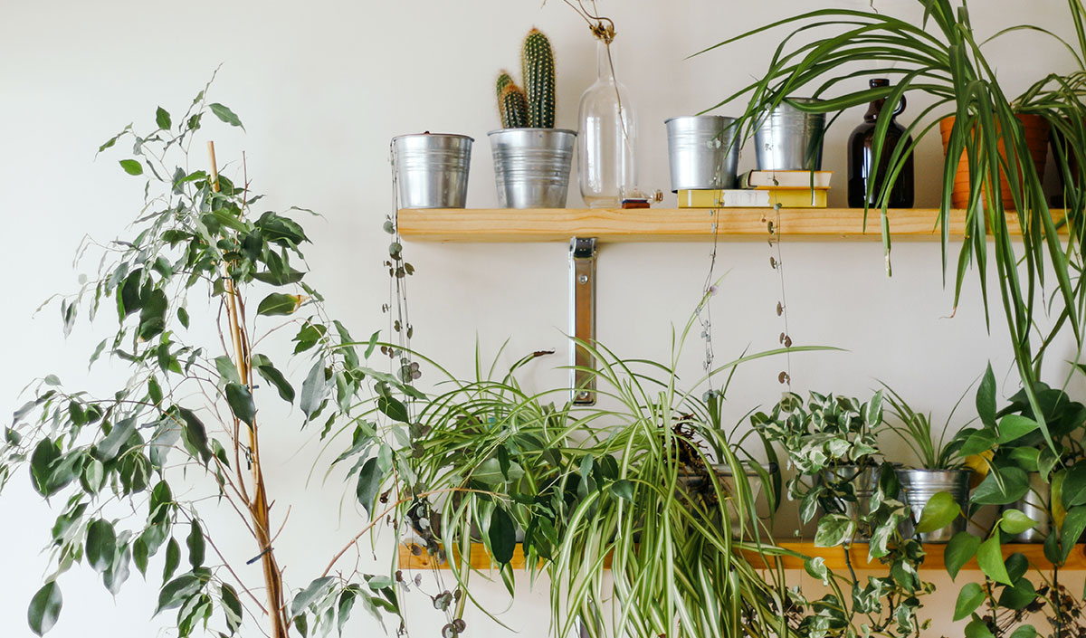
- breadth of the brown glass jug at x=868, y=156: 0.3 feet
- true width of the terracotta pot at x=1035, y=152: 0.5 feet
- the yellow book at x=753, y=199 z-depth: 5.7 feet
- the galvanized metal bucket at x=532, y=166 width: 0.4 feet
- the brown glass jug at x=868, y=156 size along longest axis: 0.6 feet
